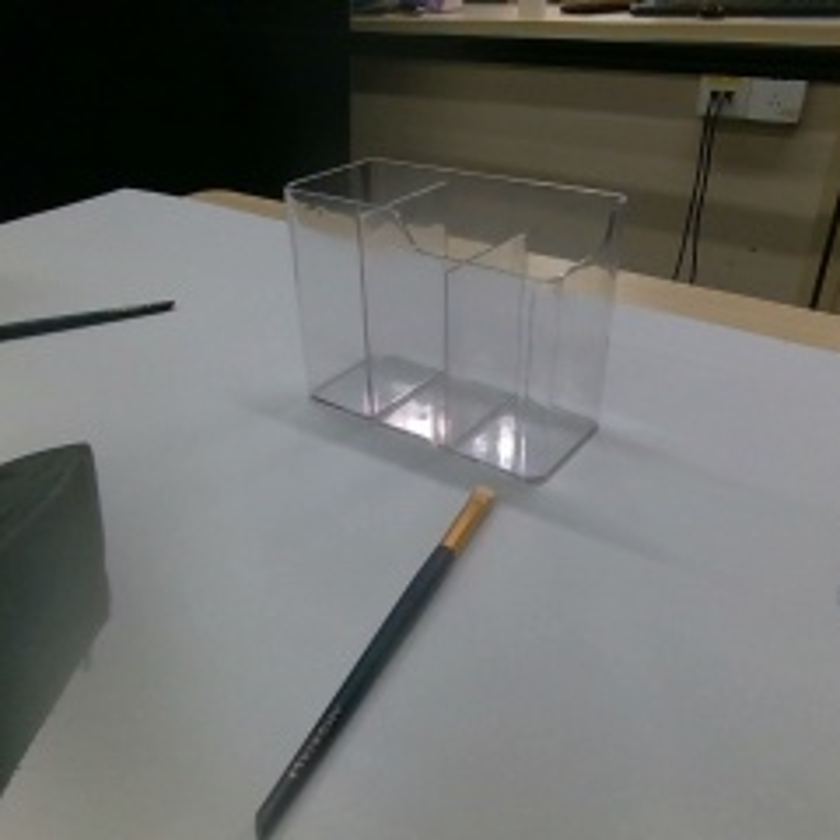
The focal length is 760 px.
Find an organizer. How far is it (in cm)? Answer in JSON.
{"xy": [456, 264], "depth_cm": 27.4}
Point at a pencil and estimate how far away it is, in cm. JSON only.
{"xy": [421, 589], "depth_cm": 24.5}
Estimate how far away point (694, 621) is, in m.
0.235
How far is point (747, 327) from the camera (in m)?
0.460
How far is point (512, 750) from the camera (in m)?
0.199
